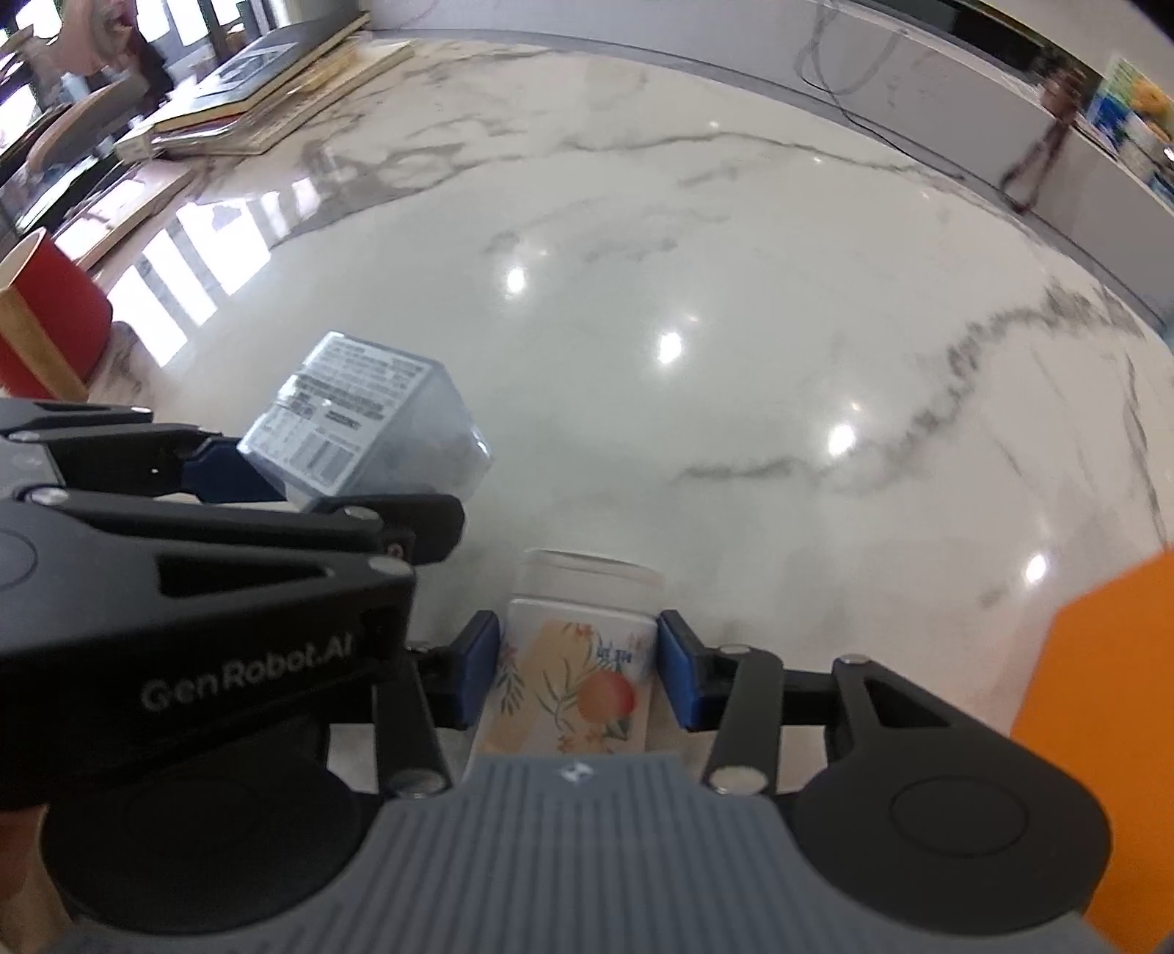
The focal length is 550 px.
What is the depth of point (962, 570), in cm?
17.1
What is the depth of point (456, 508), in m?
0.137
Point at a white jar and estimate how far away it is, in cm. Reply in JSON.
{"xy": [572, 684], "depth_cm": 12.1}
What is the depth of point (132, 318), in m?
0.256
